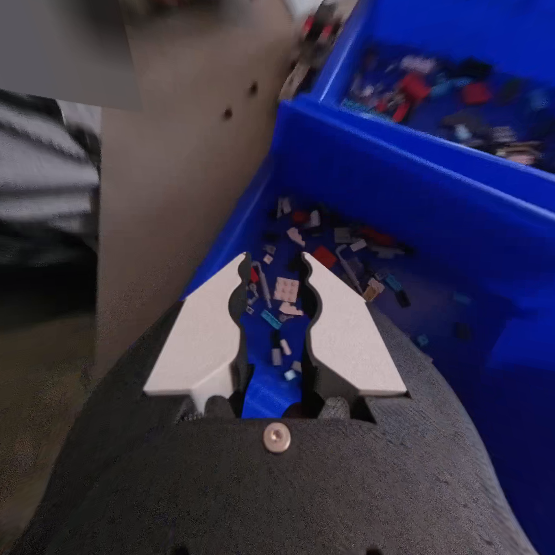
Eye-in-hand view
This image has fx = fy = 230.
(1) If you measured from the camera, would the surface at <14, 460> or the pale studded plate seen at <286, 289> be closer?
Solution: The pale studded plate seen at <286, 289>.
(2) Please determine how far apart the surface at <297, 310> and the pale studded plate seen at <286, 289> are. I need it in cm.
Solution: 2.5 centimeters.
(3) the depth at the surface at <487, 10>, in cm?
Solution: 22.8 centimeters.
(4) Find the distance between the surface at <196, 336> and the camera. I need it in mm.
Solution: 79 millimeters.
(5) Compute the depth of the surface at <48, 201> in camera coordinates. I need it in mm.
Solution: 268 millimeters.
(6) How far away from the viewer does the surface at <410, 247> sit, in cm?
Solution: 24.0 centimeters.
